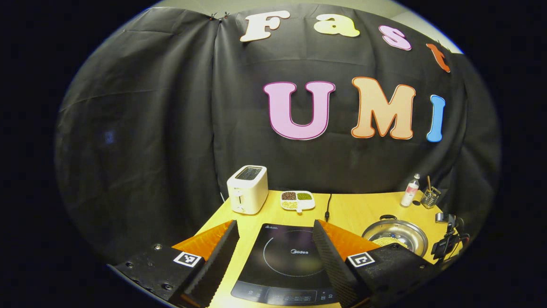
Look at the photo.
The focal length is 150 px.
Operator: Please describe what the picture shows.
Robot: The picture shows a fisheye view of a table with a white toaster, a black cooktop and other kitchen items in front of a black curtain decorated with colorful letters.
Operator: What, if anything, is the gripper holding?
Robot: Nothing.
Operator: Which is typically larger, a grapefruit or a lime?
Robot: A grapefruit is typically larger than a lime.
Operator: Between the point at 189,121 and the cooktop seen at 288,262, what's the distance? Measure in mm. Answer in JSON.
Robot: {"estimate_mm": 734}
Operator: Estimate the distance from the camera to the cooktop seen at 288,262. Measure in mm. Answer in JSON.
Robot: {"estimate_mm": 287}
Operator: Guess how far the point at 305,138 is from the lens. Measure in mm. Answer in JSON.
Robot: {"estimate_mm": 667}
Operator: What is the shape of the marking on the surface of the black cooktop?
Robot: The marking is a circle.
